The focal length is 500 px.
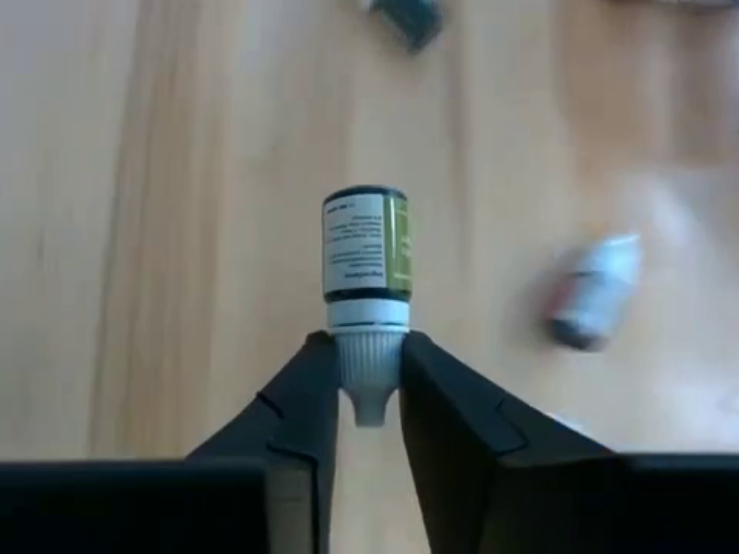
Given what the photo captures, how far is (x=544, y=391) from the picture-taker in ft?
0.595

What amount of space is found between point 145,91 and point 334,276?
0.102 m

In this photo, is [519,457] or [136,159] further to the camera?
[136,159]

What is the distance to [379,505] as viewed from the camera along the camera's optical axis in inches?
6.11

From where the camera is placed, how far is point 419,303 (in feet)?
0.566

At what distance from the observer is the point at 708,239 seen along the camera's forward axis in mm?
220

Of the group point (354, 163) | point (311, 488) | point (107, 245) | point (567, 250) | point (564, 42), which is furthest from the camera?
point (564, 42)

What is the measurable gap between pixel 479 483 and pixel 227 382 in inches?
3.97

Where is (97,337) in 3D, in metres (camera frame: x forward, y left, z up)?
(0.138, 0.078, -0.018)

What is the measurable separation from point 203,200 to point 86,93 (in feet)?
0.163

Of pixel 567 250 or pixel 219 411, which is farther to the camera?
pixel 567 250

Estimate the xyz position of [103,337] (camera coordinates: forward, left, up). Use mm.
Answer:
(139, 77, -18)

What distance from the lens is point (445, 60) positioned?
19.6 cm

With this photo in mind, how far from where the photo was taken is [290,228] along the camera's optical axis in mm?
163

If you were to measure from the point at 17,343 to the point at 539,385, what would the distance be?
0.545 ft

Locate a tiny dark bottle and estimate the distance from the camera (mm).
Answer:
(367,246), 104 mm

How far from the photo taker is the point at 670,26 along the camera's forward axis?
0.239 m

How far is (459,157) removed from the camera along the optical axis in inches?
7.45
